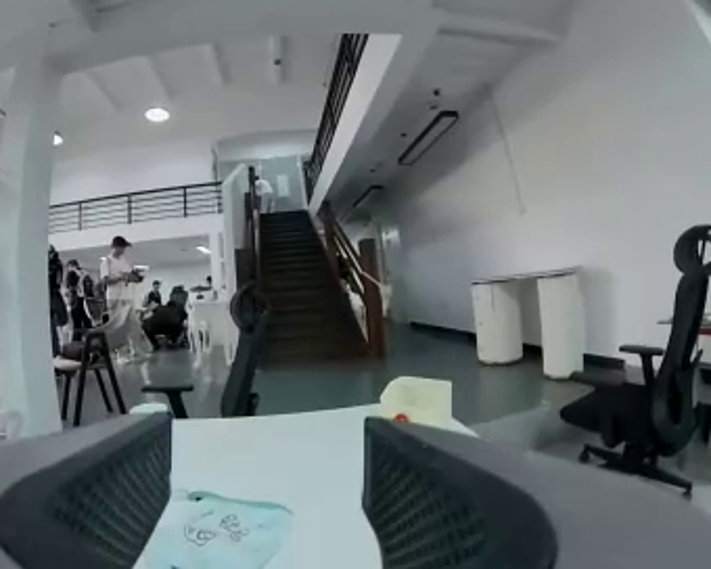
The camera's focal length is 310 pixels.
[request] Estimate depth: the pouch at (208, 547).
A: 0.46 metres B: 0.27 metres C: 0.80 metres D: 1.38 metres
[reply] B: 0.27 metres
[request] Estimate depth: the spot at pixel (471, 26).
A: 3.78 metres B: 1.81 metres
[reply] B: 1.81 metres
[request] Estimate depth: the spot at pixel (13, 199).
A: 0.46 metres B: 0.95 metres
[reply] B: 0.95 metres
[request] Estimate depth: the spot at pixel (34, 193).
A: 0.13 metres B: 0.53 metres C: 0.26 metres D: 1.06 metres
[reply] D: 1.06 metres
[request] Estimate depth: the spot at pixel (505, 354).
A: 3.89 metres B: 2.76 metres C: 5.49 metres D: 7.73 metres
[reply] B: 2.76 metres
